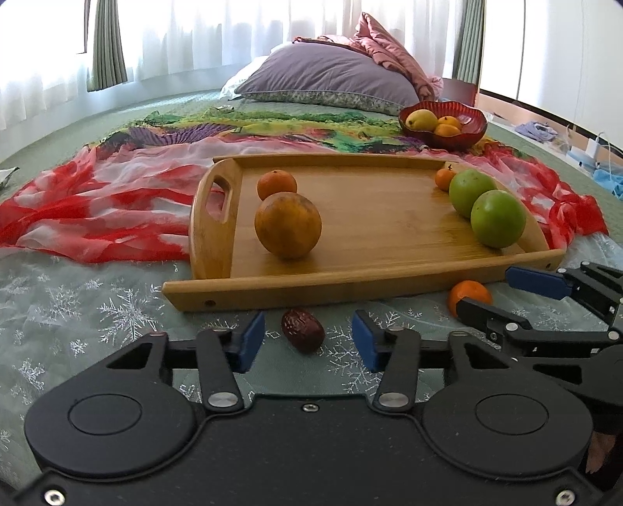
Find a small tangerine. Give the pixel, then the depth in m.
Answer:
[277, 184], 0.280 m

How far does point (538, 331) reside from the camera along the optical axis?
0.358ft

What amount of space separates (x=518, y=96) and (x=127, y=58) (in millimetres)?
2184

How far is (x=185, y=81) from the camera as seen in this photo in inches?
54.47

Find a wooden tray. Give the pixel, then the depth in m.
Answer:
[374, 273], 0.193 m

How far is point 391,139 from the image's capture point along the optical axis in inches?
20.84

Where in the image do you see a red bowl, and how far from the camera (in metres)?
[473,129], 0.563 metres

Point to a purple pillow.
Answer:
[327, 78]

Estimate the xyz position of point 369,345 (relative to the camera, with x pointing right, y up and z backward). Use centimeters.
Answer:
(2.2, -3.6, -10.0)

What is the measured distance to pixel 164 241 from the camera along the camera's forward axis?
0.231 m

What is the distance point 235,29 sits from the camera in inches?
49.09

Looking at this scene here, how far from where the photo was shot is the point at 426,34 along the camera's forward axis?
1.330m

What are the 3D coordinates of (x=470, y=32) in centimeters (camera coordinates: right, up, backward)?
(101.7, 135.4, -124.7)

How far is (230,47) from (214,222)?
1572mm

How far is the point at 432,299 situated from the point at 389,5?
1840 mm

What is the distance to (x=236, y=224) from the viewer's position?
0.881 feet

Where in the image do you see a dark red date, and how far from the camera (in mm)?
(303, 330), 165 mm

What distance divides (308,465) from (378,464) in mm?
13

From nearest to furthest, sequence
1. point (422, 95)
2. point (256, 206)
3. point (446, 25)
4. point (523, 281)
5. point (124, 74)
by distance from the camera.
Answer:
point (523, 281), point (256, 206), point (422, 95), point (124, 74), point (446, 25)

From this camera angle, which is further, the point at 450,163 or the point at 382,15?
the point at 382,15

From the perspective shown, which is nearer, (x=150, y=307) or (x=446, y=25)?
(x=150, y=307)

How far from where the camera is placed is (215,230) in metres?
0.232
